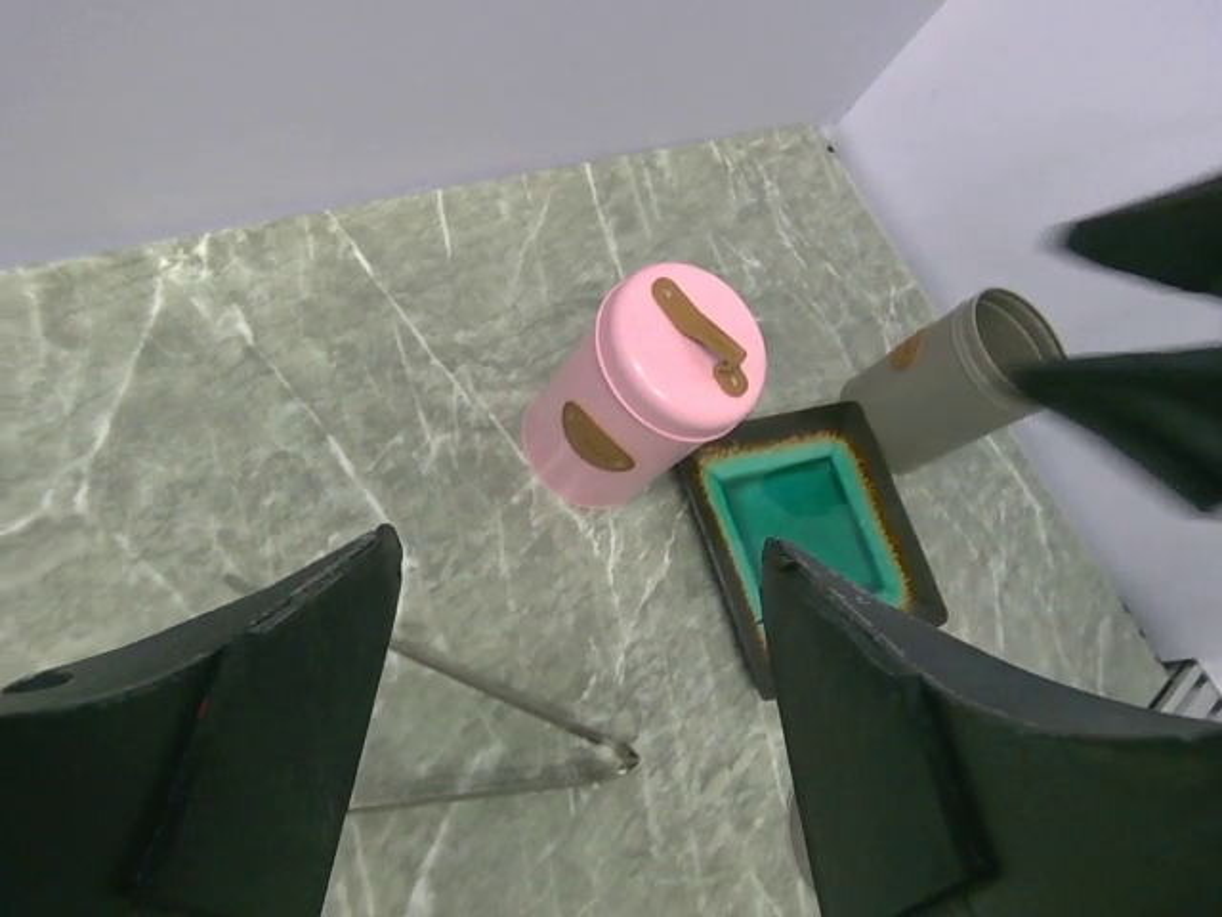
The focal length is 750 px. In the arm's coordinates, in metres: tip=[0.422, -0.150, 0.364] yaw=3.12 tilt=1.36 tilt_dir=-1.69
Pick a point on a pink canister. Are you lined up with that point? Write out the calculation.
Pink canister: at (663, 377)
Where the gripper would land if lowered straight down: (364, 732)
Error right in the image ≈ 0.114 m
Error up in the image ≈ 0.177 m
Image right, in the arm's axes = (cos(yaw), sin(yaw)) = (cos(3.12), sin(3.12)) = (-1.000, 0.022)
Image up, in the arm's axes = (-sin(yaw), cos(yaw)) = (-0.022, -1.000)
Move = error right × image right + error up × image up = 0.114 × (-1.000, 0.022) + 0.177 × (-0.022, -1.000) = (-0.118, -0.174) m
Target = tip + move = (0.422, -0.150) + (-0.118, -0.174) = (0.304, -0.324) m
Length of the move = √((-0.118)² + (-0.174)²) = 0.210 m
Lined up (within 0.02 m)? 0.210 ≥ 0.02, so no
